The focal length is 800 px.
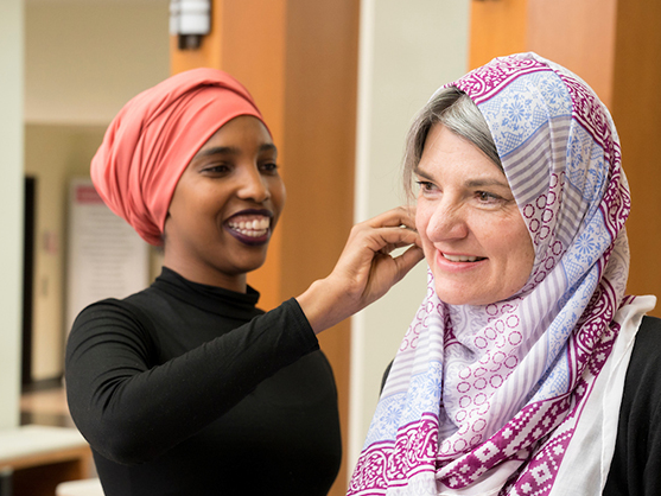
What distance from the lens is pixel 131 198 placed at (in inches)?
70.3

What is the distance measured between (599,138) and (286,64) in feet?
7.67

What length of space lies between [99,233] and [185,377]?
8892mm

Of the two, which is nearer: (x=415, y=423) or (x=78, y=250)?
(x=415, y=423)

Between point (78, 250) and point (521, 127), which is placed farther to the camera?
point (78, 250)

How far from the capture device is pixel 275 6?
11.2 ft

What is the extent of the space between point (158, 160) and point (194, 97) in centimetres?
16

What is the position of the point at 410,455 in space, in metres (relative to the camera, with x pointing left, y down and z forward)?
(-0.13, 0.33, 1.29)

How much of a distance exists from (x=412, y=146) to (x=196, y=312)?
65cm

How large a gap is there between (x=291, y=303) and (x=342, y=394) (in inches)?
92.2

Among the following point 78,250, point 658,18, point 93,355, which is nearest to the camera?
point 93,355

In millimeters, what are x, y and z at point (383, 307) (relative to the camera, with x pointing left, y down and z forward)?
(-230, 258, 3444)

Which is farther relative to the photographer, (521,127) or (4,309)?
(4,309)

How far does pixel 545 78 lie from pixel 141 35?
7570 millimetres

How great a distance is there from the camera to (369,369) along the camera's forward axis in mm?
3483

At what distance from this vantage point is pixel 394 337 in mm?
3471

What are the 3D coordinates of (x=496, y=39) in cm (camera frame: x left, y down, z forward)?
(-57, -71, 272)

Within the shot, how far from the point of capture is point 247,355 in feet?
4.09

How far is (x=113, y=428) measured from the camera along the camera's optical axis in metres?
1.27

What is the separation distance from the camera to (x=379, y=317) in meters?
3.44

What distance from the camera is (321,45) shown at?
351 centimetres

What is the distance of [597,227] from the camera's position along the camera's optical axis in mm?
1213

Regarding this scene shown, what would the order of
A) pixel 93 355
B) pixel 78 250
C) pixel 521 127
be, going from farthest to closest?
1. pixel 78 250
2. pixel 93 355
3. pixel 521 127
